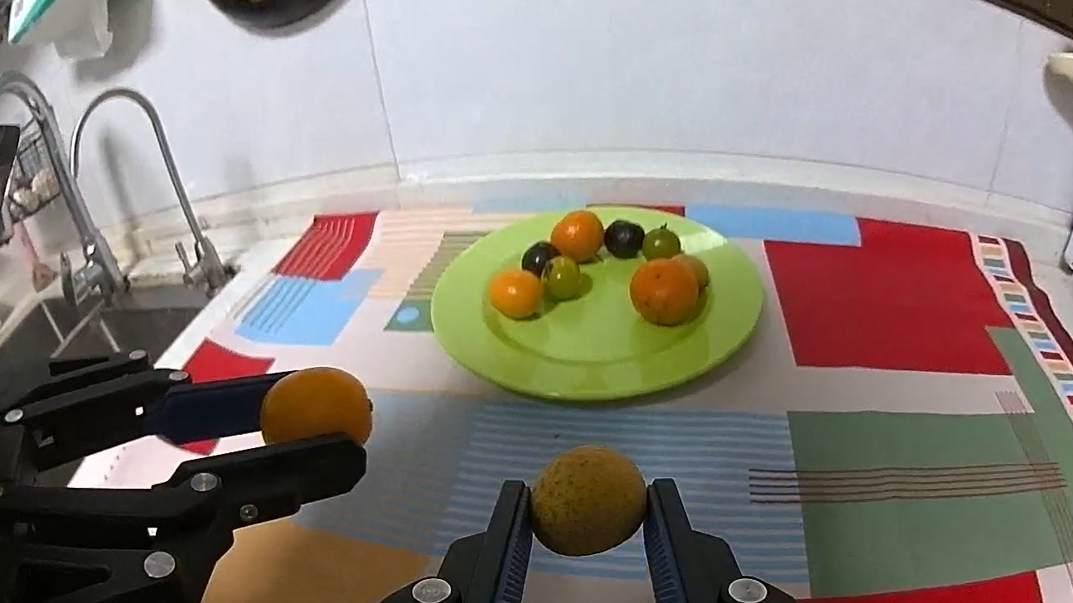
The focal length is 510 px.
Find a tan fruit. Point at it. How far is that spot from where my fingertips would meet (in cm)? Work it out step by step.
Where the fingertips would meet: pixel (592, 498), depth ≈ 12.9 cm
Tan fruit: pixel (587, 507), depth ≈ 10.4 cm
Forward = object depth - fingertip depth = 10.4 - 12.9 = -2.5 cm
Right of the fingertips ≈ -0.1 cm
Down from the fingertips ≈ -0.5 cm
Straight-line distance = sqrt(forward^2 + right^2 + down^2) = sqrt((-2.5)^2 + (-0.1)^2 + (-0.5)^2) = 2.6 cm
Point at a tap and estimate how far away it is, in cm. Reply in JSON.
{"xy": [205, 272], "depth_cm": 42.8}
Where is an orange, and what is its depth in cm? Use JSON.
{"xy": [311, 402], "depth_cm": 12.5}
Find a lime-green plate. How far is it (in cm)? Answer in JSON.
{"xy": [591, 346], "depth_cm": 30.9}
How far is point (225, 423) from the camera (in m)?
0.13
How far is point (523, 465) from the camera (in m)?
0.25
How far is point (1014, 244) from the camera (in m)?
0.36
